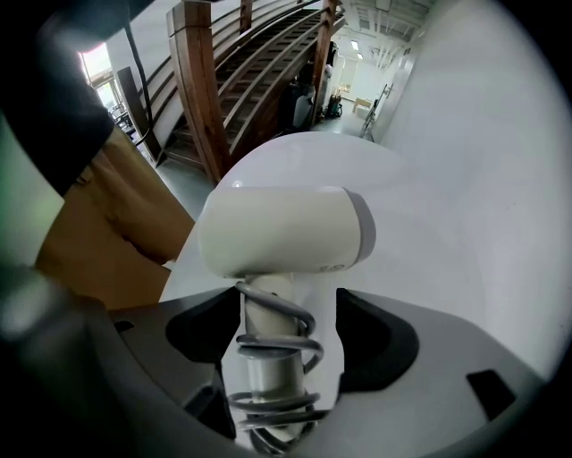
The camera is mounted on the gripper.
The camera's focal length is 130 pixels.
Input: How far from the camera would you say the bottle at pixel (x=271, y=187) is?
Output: No bottle in view
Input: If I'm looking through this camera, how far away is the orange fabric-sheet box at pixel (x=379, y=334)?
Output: Not in frame
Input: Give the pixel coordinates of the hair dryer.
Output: (x=277, y=233)
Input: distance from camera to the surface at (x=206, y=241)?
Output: Around 0.077 m
